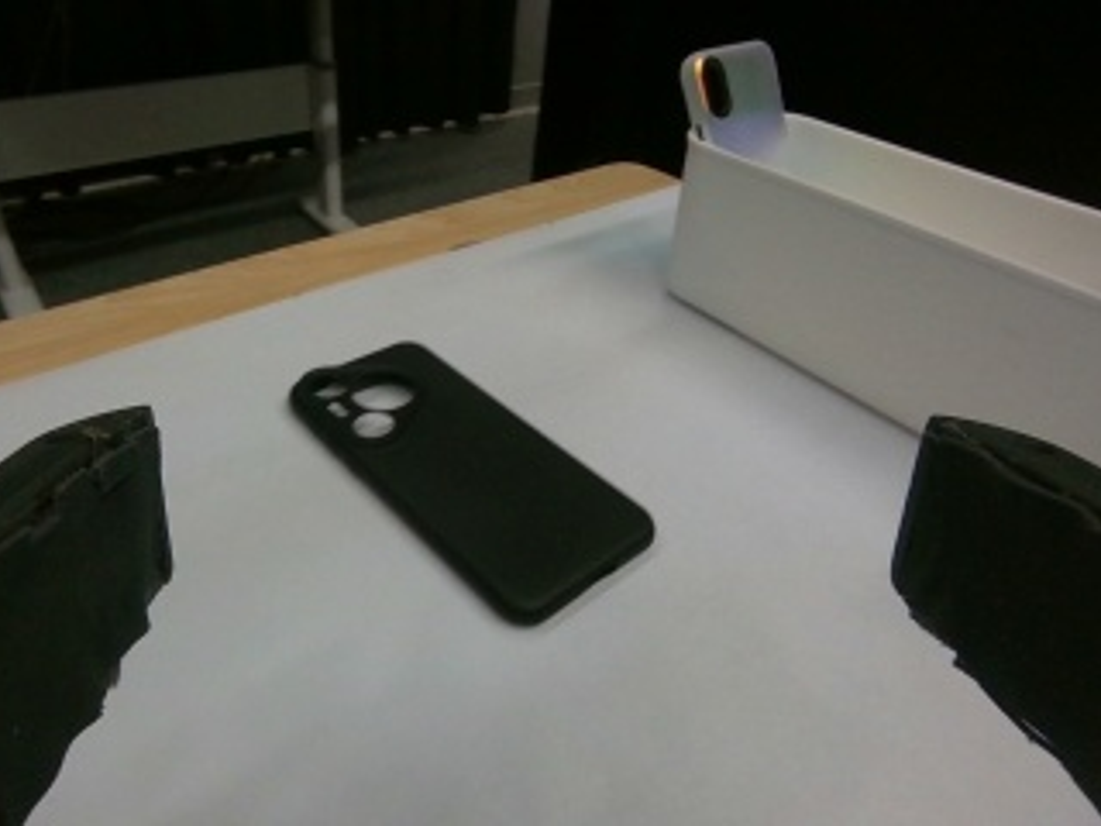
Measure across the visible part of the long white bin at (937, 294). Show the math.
True span ≈ 13.1 cm
Edges: (879, 410), (986, 175)
Span in pixels = √((986 − 879)² + (410 − 175)²) = 258 px
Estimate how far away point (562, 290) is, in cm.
44.8
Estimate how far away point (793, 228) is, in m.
0.362
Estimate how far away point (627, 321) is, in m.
0.424
